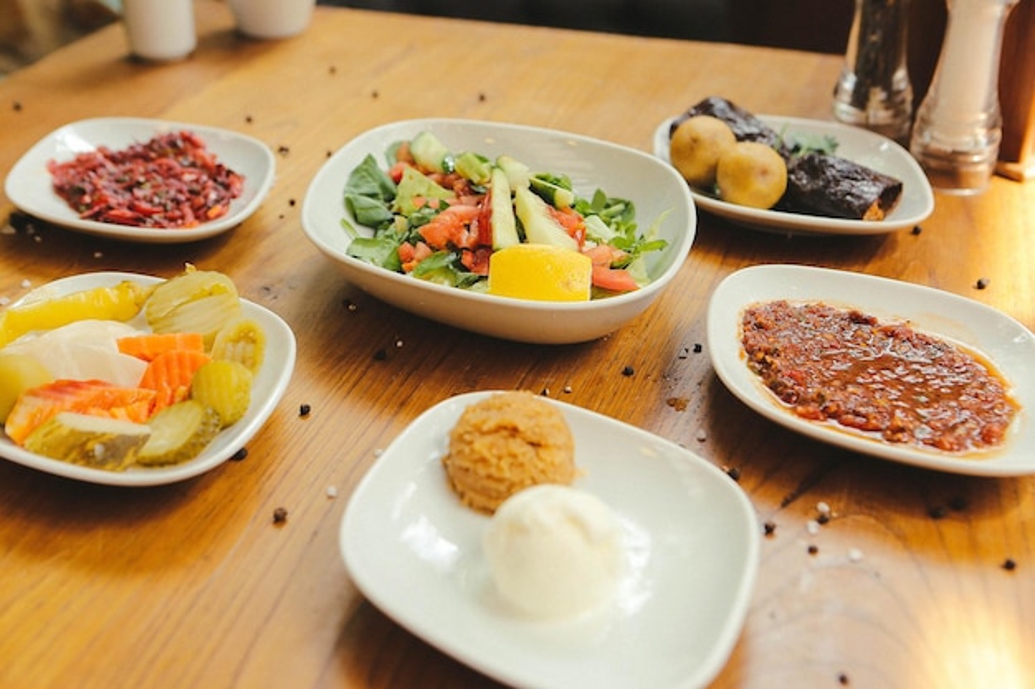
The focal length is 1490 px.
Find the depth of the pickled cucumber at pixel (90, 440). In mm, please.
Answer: The pickled cucumber at pixel (90, 440) sits about 637 mm away.
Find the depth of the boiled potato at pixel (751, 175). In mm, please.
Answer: The boiled potato at pixel (751, 175) sits about 831 mm away.
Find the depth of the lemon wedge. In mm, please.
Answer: The lemon wedge sits about 706 mm away.
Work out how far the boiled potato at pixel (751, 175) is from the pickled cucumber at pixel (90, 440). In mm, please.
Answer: Estimated: 392 mm.
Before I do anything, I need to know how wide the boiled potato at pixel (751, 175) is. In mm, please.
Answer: Around 39 mm, I'd say.
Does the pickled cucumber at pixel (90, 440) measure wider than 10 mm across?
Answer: Yes
